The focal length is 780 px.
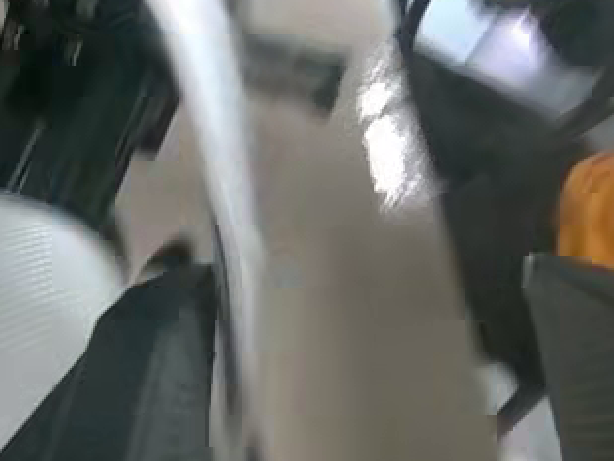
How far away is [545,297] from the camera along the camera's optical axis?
0.098m

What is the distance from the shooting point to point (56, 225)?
0.517 ft

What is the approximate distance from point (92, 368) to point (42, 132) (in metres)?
0.110

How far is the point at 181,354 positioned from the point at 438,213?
26.2cm

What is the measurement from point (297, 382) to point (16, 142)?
0.331ft

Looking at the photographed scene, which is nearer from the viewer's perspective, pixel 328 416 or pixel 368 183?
pixel 328 416

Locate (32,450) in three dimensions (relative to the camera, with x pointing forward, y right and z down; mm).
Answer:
(65, -23, 18)

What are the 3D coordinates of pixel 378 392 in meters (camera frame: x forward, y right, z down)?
(0.235, 0.022, 0.049)

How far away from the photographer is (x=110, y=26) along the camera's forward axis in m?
0.167

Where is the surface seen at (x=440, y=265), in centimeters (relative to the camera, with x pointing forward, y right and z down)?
(30.3, 5.2, 1.3)

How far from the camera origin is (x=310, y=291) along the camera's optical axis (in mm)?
252

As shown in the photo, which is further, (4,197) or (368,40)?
(368,40)

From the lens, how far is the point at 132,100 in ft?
0.590

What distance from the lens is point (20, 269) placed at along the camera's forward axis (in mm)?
146

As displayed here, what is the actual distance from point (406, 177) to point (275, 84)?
17.0 centimetres

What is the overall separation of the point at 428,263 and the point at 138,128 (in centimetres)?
14.9

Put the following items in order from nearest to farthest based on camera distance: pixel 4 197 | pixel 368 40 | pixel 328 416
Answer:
pixel 4 197 → pixel 328 416 → pixel 368 40

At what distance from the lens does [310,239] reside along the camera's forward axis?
0.272 m

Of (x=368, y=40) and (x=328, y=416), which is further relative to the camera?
(x=368, y=40)

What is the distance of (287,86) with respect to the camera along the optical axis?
0.579 ft

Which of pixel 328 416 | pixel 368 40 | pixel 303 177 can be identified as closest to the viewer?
pixel 328 416

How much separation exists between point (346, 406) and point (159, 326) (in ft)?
0.511

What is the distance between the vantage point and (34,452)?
65 mm
